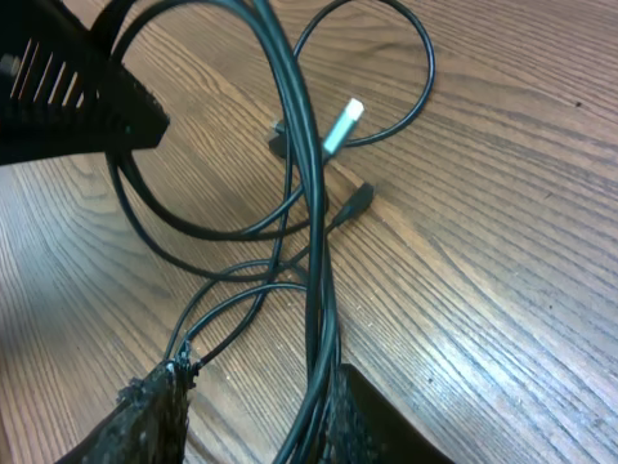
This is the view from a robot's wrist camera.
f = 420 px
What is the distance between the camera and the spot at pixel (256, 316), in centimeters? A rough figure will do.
29 centimeters
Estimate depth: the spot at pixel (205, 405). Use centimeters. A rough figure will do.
28 centimeters
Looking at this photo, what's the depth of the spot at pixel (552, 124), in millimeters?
278 millimeters
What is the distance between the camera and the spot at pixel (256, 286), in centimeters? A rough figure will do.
30 centimeters
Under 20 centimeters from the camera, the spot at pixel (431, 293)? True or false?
false
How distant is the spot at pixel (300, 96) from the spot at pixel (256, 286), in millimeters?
187 millimeters
